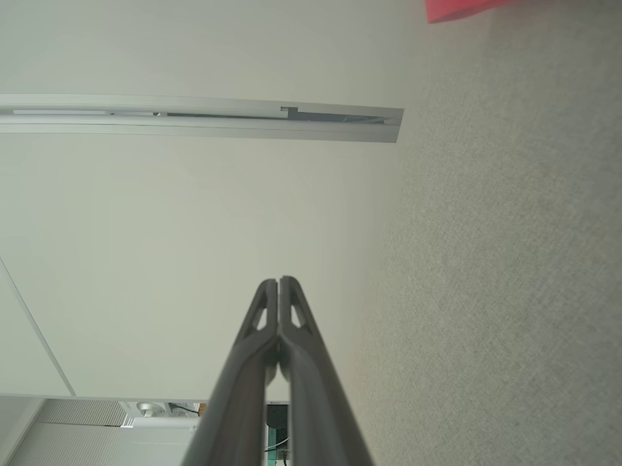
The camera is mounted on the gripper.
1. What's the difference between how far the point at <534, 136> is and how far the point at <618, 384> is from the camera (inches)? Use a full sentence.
Along the depth axis, the point at <534, 136> lies beyond the point at <618, 384> by 2.0 inches.
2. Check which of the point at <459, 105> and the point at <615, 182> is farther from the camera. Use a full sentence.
Of the point at <459, 105> and the point at <615, 182>, the one sitting further away is the point at <459, 105>.
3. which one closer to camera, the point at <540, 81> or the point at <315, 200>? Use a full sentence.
The nearer to the camera, of the point at <540, 81> and the point at <315, 200>, is the point at <540, 81>.
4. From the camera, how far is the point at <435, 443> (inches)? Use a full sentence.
The z-distance from the camera to the point at <435, 443> is 9.9 inches.
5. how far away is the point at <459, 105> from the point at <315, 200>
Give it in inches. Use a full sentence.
The actual distance between the point at <315, 200> and the point at <459, 105> is close to 21.1 inches.
